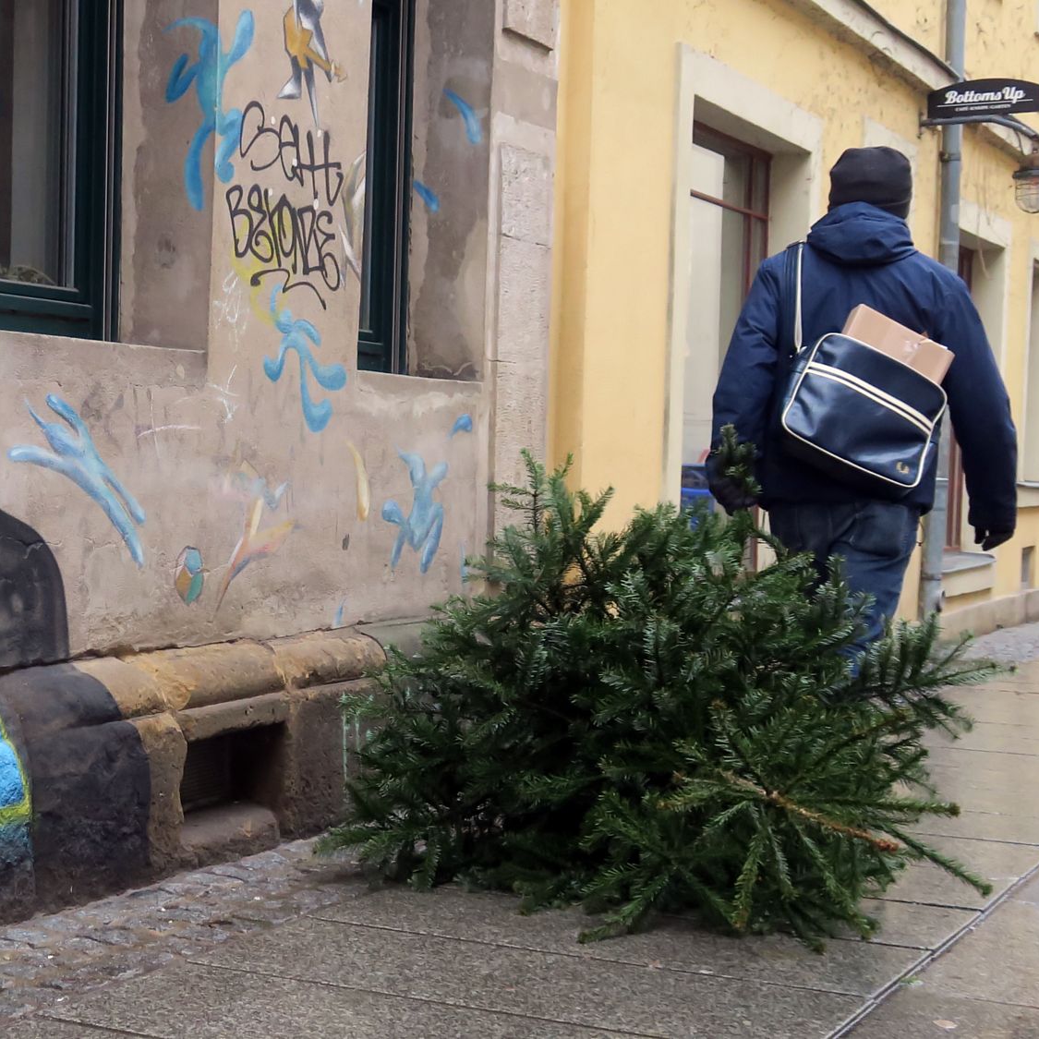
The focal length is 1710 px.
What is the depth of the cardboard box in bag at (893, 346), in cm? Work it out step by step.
Opposite edges: (847, 316), (948, 370)
True size ≈ 33.1 cm
Size in pixels = √((948 - 847)² + (370 - 316)²) = 115 px
Distance = focal length × true size / size in pixels = 1710 × 33.1 / 115 = 492.2 cm
